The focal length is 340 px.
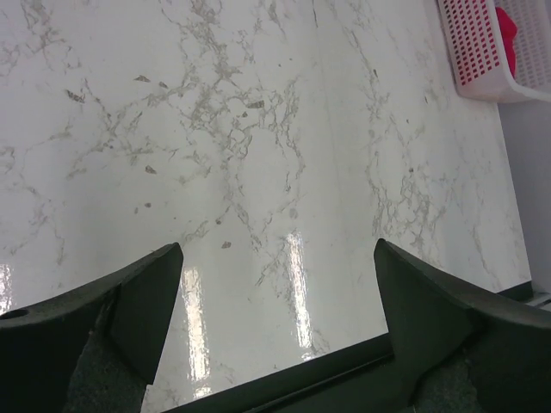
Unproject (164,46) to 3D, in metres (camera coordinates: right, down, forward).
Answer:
(-0.119, -0.166, 0.345)

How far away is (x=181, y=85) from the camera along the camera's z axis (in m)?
0.35

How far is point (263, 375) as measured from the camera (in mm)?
347

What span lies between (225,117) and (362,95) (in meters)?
0.24

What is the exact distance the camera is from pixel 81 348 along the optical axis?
0.243 feet

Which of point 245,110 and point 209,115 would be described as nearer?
point 209,115

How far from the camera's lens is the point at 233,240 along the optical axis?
0.35 m

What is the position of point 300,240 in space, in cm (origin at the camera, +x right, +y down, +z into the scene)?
(2.4, 3.9, 39.9)

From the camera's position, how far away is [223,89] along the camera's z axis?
37.4 centimetres

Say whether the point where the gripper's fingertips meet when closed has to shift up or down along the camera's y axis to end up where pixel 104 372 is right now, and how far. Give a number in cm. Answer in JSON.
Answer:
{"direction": "down", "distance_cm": 2.3}

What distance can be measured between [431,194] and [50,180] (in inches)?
20.55

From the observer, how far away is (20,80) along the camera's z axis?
0.27 metres

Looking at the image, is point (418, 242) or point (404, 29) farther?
point (404, 29)

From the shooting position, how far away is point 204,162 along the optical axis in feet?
1.15

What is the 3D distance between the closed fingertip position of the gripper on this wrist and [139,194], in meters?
0.21

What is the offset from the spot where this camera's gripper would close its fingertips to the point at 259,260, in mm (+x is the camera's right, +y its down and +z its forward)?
(-21, 38, 216)

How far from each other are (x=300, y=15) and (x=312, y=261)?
1.090 ft

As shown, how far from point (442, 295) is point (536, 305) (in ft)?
2.64

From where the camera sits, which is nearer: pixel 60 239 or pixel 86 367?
pixel 86 367

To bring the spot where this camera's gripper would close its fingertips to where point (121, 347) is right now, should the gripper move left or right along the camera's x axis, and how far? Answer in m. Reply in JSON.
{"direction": "left", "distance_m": 0.042}

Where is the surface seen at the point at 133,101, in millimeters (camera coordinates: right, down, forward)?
(-140, -102, 320)

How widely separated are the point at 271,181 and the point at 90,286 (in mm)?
304

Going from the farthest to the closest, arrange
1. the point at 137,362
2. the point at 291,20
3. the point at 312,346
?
the point at 291,20 > the point at 312,346 > the point at 137,362

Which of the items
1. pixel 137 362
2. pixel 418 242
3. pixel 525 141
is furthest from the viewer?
pixel 525 141

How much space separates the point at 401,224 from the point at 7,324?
49.7cm

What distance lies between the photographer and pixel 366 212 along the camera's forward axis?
466mm

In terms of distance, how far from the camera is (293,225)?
1.299ft
